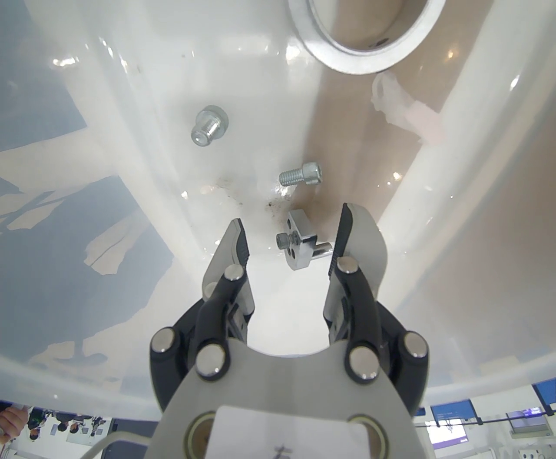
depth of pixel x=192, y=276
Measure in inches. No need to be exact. 7
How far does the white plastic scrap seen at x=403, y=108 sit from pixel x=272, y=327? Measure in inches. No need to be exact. 11
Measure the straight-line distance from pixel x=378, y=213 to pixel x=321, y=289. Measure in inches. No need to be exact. 4
